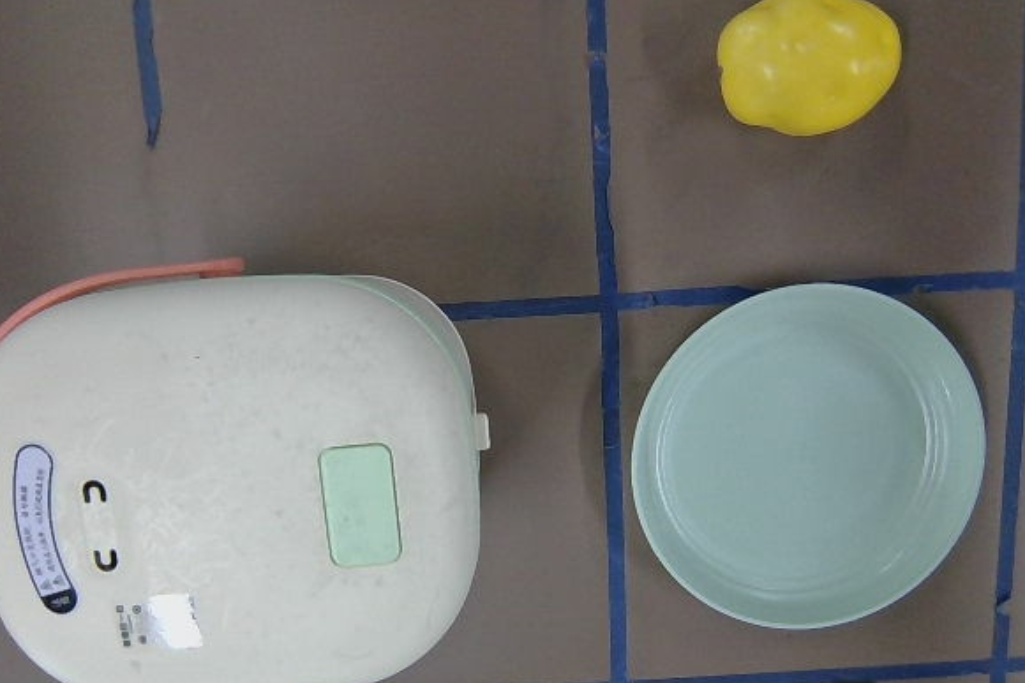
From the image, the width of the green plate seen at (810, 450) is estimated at 20.3 cm.
